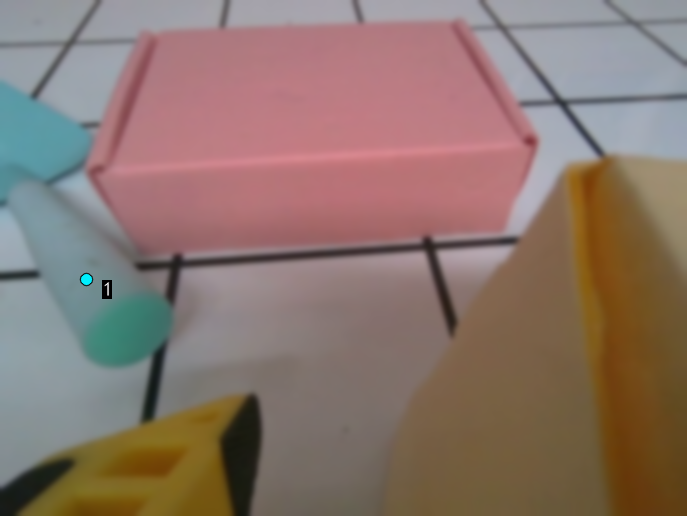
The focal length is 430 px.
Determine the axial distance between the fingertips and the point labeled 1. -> 3.5 cm.
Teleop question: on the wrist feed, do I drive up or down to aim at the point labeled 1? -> Up.
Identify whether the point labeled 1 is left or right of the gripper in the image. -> Left.
